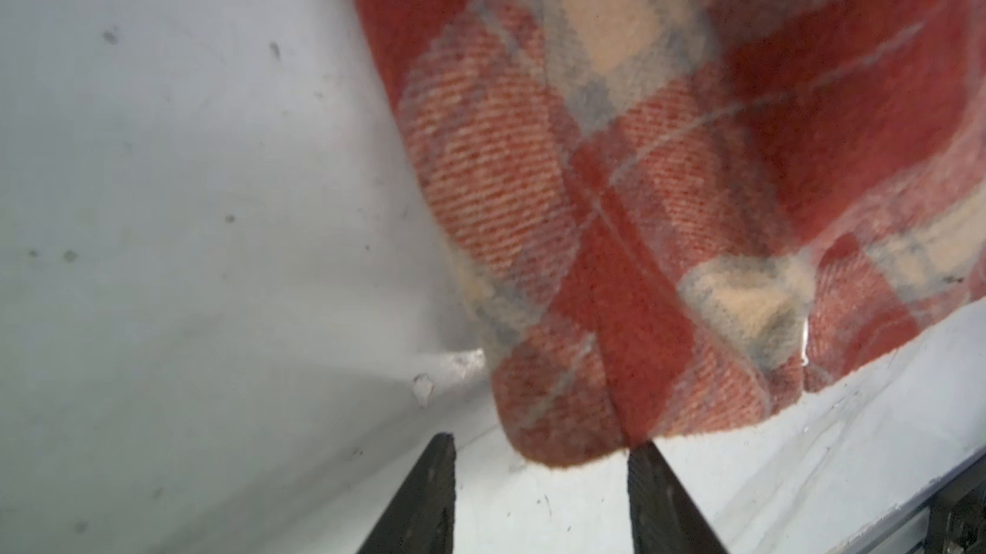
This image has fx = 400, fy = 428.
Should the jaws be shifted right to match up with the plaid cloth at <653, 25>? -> yes
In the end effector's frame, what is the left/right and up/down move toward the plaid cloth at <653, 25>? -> 24 millimetres right, 85 millimetres up
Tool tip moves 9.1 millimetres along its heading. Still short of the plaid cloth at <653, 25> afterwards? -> yes
